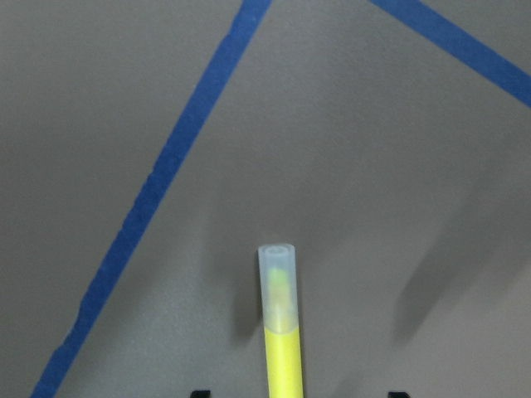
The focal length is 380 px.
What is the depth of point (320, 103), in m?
0.159
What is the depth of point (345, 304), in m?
0.176
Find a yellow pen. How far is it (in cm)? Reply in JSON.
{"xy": [282, 352], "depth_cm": 16.8}
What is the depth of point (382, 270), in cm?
17.3
